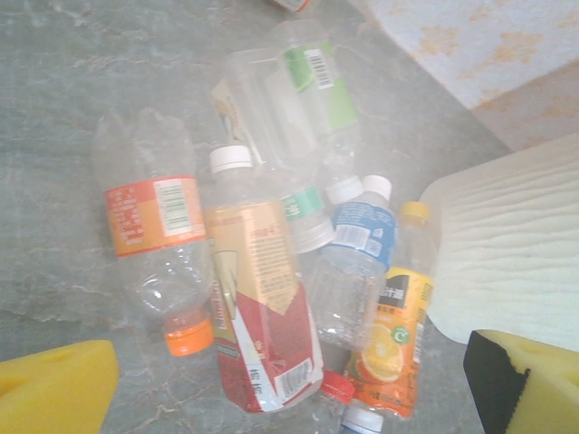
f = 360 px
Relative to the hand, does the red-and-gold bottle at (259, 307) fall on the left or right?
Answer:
I'm going with left.
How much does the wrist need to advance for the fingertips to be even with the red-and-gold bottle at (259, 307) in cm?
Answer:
11.2 centimetres.
